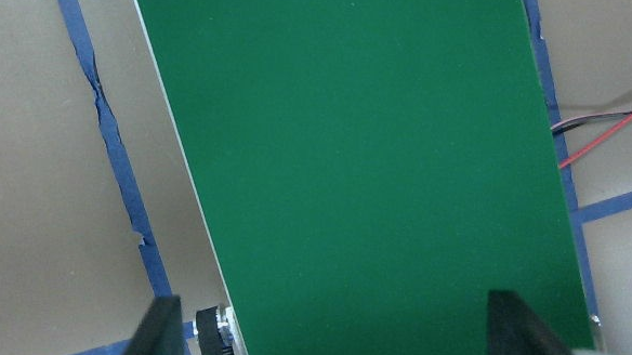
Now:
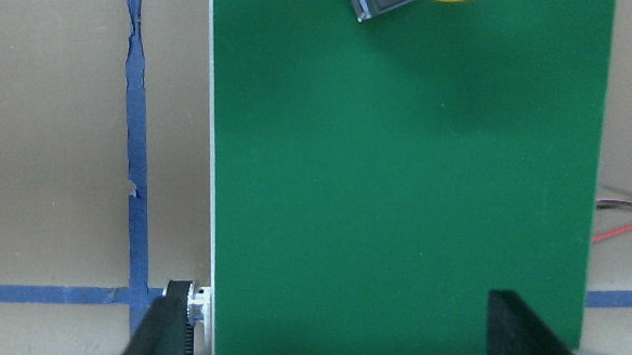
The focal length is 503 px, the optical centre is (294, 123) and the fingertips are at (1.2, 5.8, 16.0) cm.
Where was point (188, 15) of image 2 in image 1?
[142, 66]
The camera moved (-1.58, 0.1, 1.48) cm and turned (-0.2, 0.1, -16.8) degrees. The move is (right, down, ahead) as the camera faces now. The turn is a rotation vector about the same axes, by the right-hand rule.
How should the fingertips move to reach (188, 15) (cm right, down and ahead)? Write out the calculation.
Same point in image 1: (142, 66)
Lens distortion: small
With the camera's turn undone = (142, 66) rotated by (0.2, -0.1, 16.8) degrees = (164, 23)
Disparity in x = 164 - 188 = -24 px
Pixels from centre = 164 - 294 = -130 px
Depth = (focal length * move right - pixels from centre * move ahead) / disparity = (503 * (-1.58) - (-130) * 1.48) / (-24) = (-794.74 - (-192.4)) / (-24) = -602.34 / (-24) = 25.1 cm
Right of the camera = (x - centre x) * depth / focal length = (188 - 294) * 25.1 / 503 = -5.3 cm
Down from the camera = (y - centre y) * depth / focal length = (15 - 123) * 25.1 / 503 = -5.4 cm
Offset = (right, down, depth) - fingertips = (-5.3, -5.4, 25.1) - (1.2, 5.8, 16.0) = (-6.5, -11.2, 9.1) cm
Is that point where the fingertips would close? no
